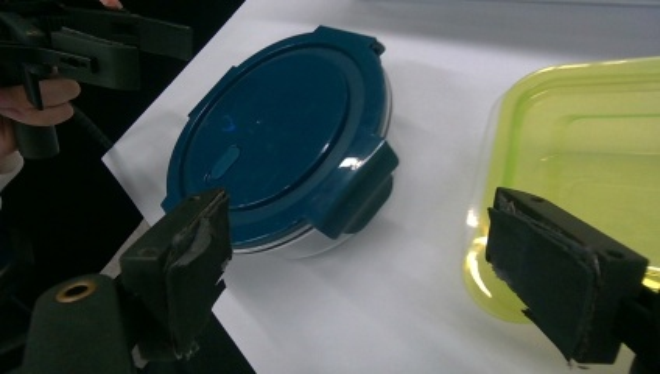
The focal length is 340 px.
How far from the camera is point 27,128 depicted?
0.24 meters

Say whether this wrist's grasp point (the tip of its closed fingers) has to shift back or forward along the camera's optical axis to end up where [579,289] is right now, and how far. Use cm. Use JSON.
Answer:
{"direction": "back", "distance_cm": 4.7}

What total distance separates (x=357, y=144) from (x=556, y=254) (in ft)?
0.33

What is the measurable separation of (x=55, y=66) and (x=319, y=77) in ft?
0.46

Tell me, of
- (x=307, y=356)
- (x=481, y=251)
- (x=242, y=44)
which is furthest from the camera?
(x=242, y=44)

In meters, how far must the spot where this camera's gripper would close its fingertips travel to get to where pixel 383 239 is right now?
0.10

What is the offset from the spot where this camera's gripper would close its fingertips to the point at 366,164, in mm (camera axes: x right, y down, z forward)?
(8, -16, 39)

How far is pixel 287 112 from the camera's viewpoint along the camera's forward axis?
0.618 feet

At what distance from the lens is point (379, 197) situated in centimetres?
16.4

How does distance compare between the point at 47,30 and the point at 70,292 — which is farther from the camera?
the point at 47,30

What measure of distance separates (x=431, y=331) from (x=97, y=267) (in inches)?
53.35

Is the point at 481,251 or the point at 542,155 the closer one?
the point at 481,251

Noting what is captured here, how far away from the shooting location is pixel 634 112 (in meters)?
0.13

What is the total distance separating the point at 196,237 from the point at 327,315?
0.450 feet

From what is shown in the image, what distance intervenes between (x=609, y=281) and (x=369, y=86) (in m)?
0.13

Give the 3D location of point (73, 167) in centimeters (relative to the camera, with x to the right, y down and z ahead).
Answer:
(-76.7, -5.7, 100.8)

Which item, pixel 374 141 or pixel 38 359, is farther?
pixel 374 141

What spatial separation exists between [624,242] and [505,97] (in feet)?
0.27

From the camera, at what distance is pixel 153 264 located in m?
0.06

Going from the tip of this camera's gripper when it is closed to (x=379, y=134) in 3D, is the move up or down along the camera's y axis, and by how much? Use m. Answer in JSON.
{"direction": "up", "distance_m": 0.031}

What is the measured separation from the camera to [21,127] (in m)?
0.24

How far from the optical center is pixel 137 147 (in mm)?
389

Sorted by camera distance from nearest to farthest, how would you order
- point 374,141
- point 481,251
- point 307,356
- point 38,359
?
point 38,359 → point 481,251 → point 374,141 → point 307,356

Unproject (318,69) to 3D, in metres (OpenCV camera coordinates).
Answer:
(-0.006, -0.067, 0.194)

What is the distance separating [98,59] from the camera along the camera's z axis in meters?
0.18

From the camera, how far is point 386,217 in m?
0.21

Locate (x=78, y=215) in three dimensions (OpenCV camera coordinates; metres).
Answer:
(-0.801, 0.093, 1.072)
